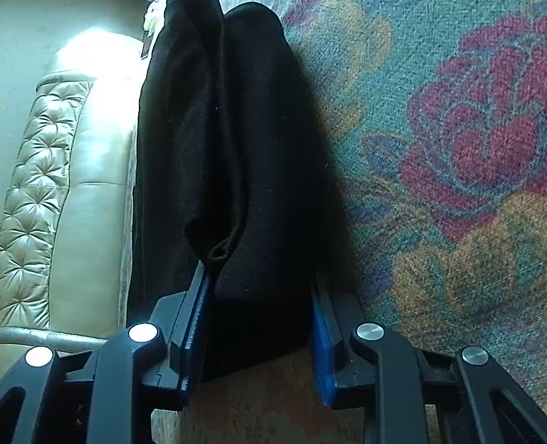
Prompt: What's the camera depth reading for the tufted headboard @ x=42, y=175? (Unit: m)
Response: Roughly 1.172 m.

Prompt: Find the distance between the point at x=532, y=160 and the camera. (Unit: m)
Response: Roughly 0.064 m.

Prompt: For this image, determine the depth of the bedspread @ x=514, y=95. (Unit: m)
Response: Roughly 0.067 m.

